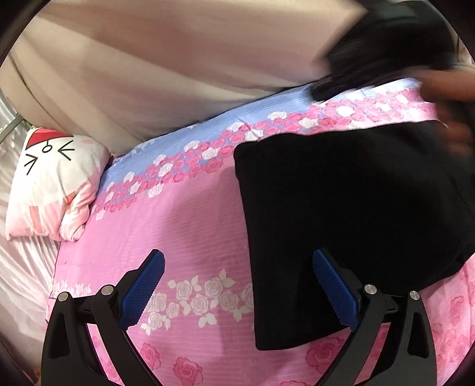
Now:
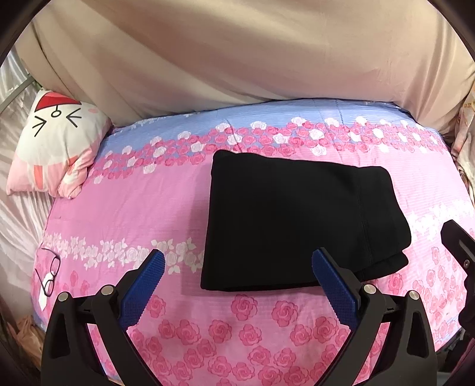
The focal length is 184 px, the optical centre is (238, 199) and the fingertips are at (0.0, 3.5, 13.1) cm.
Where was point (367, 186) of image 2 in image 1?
[436, 141]
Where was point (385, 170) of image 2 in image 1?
[440, 123]
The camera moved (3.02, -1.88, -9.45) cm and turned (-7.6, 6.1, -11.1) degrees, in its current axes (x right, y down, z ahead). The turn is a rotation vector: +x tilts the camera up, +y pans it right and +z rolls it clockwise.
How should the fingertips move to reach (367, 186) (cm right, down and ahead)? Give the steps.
Same point in image 1: (436, 141)
Lens distortion: too large to triangulate
Depth ≈ 21.8 cm
Right of the camera ≈ 18.6 cm
Down from the camera ≈ -1.8 cm
From the fingertips = (right, down, depth) - fingertips = (18.6, -1.8, 21.8) - (0.0, 3.5, 13.1) = (18.6, -5.3, 8.7) cm
Between the fingers? no
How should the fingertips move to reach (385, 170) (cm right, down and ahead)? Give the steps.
Same point in image 1: (440, 123)
Lens distortion: too large to triangulate
Depth ≈ 22.2 cm
Right of the camera ≈ 23.5 cm
Down from the camera ≈ -4.6 cm
From the fingertips = (right, down, depth) - fingertips = (23.5, -4.6, 22.2) - (0.0, 3.5, 13.1) = (23.5, -8.1, 9.1) cm
Between the fingers? no
